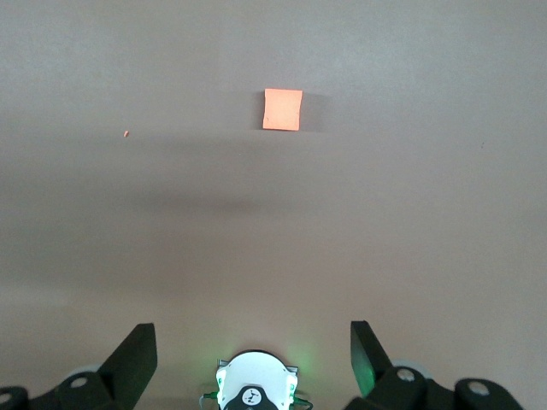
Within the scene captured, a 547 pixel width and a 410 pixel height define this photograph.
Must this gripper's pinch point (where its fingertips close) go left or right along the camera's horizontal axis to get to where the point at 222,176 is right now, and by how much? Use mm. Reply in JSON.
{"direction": "left", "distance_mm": 91}

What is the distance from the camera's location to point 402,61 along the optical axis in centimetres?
55.2

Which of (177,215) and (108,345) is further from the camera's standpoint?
(108,345)

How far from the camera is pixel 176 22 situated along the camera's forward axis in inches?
21.85

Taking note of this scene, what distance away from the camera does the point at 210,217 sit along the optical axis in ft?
2.185

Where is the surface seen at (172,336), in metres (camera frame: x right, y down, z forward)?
(-0.242, 0.306, 0.771)

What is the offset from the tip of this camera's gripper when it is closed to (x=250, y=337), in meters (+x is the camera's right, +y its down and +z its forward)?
(-0.046, 0.242, 0.592)

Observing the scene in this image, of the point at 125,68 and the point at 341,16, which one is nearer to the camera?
the point at 341,16

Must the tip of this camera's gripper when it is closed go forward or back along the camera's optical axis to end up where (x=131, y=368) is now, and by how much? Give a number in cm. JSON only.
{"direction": "back", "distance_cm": 4.0}

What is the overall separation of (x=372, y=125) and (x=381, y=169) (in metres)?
0.082

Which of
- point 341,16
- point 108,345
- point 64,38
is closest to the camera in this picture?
point 341,16

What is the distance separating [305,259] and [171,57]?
0.455m

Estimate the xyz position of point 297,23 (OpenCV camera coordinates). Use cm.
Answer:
(3.5, -30.3, 54.4)

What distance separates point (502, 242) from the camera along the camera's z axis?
0.642 meters

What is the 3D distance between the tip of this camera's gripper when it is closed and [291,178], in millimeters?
481

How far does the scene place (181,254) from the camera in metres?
0.698

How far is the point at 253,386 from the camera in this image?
0.677 metres

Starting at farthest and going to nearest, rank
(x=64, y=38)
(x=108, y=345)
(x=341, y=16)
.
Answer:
(x=108, y=345)
(x=64, y=38)
(x=341, y=16)

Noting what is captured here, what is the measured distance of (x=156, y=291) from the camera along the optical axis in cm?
73.2

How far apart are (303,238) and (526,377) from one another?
0.607 meters

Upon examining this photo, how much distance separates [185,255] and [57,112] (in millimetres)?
367

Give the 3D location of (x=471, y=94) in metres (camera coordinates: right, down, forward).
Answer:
(0.335, -0.192, 0.561)

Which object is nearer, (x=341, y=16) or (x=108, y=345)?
(x=341, y=16)

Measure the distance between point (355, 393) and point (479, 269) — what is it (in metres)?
0.410

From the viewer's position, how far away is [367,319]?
0.719 metres

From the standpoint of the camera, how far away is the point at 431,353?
0.737 meters

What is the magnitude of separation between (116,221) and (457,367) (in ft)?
2.685
